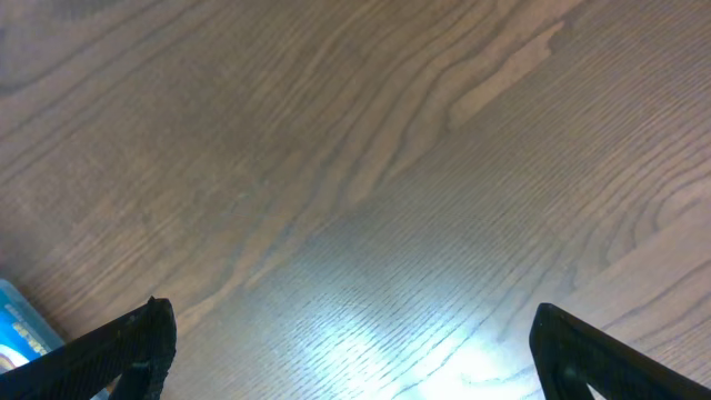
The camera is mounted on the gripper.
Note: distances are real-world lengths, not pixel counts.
(1) Length of the straight line joining the point at (471, 183) and the point at (668, 171)?
Solution: approx. 16.9 cm
(2) Give me the depth of the point at (223, 162).
Solution: approx. 30.2 cm
(3) Need depth of the point at (479, 115) from the camera.
Solution: approx. 29.7 cm
(4) Estimate the camera's range to the point at (668, 171).
Solution: approx. 30.4 cm
(5) Using depth, how far is the point at (590, 92) from the point at (223, 162)?
Solution: approx. 31.0 cm
